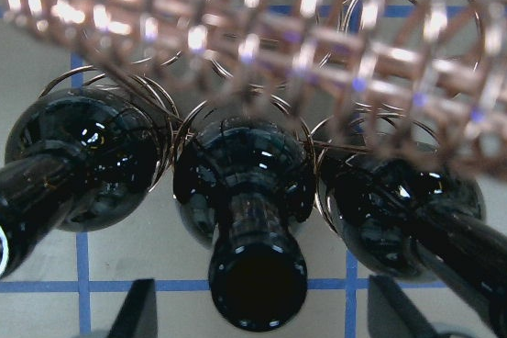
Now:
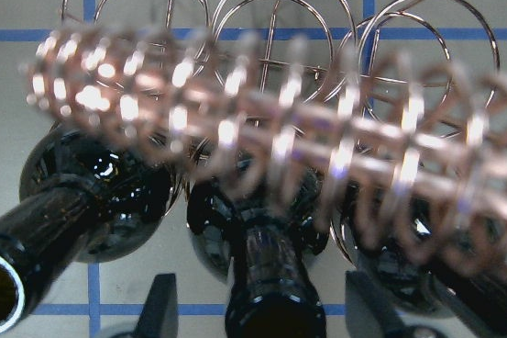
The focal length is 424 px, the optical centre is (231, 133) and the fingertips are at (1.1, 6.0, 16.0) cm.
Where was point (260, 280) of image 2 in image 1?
[243, 233]
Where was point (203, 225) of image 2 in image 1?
[190, 194]
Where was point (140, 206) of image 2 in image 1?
[127, 175]
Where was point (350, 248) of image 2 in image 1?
[335, 218]
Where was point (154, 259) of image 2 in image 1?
[143, 236]
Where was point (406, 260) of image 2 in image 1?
[389, 225]
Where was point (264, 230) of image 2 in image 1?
[249, 198]
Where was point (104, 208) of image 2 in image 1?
[90, 176]
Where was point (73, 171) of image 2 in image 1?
[59, 137]
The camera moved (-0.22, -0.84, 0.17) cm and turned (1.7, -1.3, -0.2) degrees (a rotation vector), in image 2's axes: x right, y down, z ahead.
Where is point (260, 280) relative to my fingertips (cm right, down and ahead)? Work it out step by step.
Match in image 1: (243, 233)
Lens distortion: small
With the camera's turn undone = (243, 233) rotated by (-1.7, 1.3, 0.2) degrees = (252, 247)
Shift in y = 247 - 280 = -33 px
Pixels from centre = 247 - 133 = 114 px
Depth = (focal length * move down - pixels from centre * move ahead) / shift = (424 * (-0.84) - 114 * 0.17) / (-33) = (-356.16 - 19.38) / (-33) = -375.54 / (-33) = 11.4 cm
Right of the camera = (x - centre x) * depth / focal length = (260 - 231) * 11.4 / 424 = 0.8 cm
Down from the camera = (y - centre y) * depth / focal length = (280 - 133) * 11.4 / 424 = 4.0 cm
From the fingertips = (right, down, depth) - fingertips = (0.8, 4.0, 11.4) - (1.1, 6.0, 16.0) = (-0.3, -2.0, -4.6) cm
Would closing now pinch that exact spot? no
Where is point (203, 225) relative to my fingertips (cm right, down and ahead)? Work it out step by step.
Match in image 1: (190, 194)
Lens distortion: small
With the camera's turn undone = (190, 194) rotated by (-1.7, 1.3, 0.2) degrees = (199, 207)
Shift in y = 207 - 225 = -18 px
Pixels from centre = 207 - 133 = 74 px
Depth = (focal length * move down - pixels from centre * move ahead) / shift = (424 * (-0.84) - 74 * 0.17) / (-18) = (-356.16 - 12.58) / (-18) = -368.74 / (-18) = 20.5 cm
Right of the camera = (x - centre x) * depth / focal length = (203 - 231) * 20.5 / 424 = -1.4 cm
Down from the camera = (y - centre y) * depth / focal length = (225 - 133) * 20.5 / 424 = 4.4 cm
From the fingertips = (right, down, depth) - fingertips = (-1.4, 4.4, 20.5) - (1.1, 6.0, 16.0) = (-2.5, -1.6, 4.5) cm
Would closing now pinch that exact spot? no
